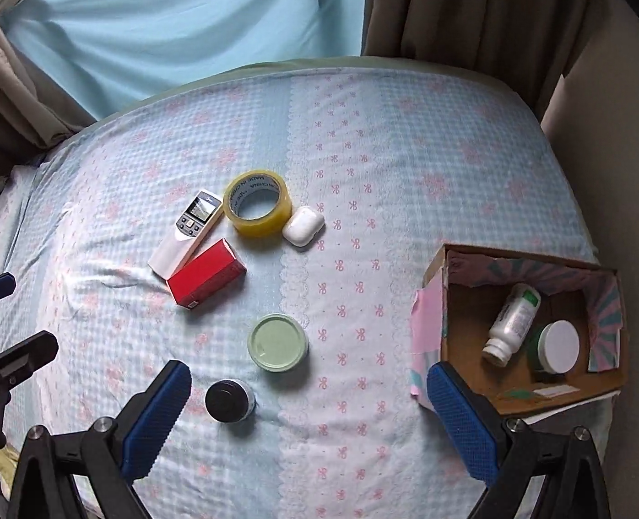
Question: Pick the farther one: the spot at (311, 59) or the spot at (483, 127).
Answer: The spot at (311, 59) is more distant.

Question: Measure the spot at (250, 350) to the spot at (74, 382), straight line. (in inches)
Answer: 15.2 inches

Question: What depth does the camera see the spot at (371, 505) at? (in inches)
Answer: Somewhere near 9.7 inches.

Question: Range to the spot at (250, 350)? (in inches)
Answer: Somewhere near 12.1 inches.

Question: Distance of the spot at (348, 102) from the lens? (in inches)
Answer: That's 19.4 inches.

